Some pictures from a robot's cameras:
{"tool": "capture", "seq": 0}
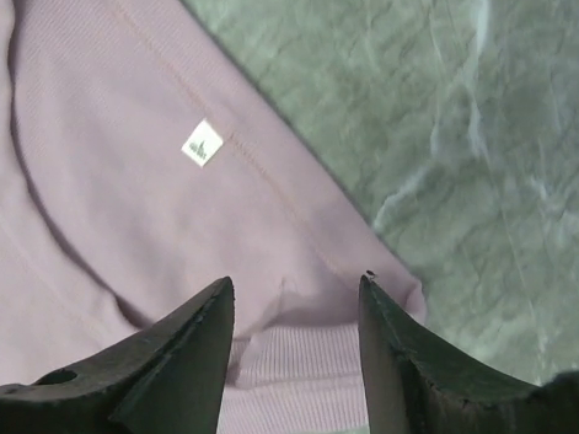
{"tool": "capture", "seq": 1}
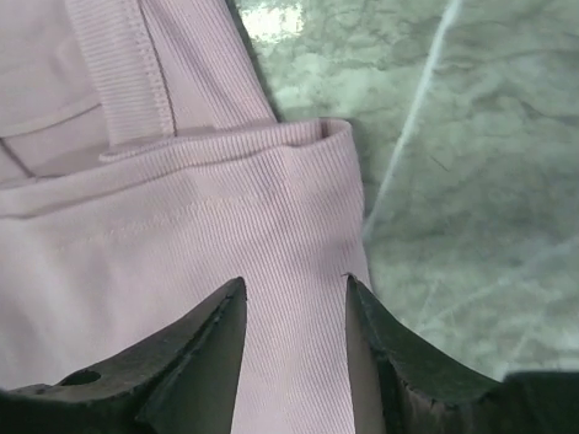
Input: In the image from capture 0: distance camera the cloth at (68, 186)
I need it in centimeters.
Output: around 21.5 cm
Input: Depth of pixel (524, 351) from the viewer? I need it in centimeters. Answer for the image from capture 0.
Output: around 19.9 cm
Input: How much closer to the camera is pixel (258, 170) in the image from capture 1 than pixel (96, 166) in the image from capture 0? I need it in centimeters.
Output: 3.7 cm
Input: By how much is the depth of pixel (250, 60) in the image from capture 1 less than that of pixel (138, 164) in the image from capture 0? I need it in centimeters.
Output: 3.3 cm
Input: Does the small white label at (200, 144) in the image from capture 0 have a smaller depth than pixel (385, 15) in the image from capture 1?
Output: no
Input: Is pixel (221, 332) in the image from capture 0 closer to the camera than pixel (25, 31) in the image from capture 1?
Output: yes
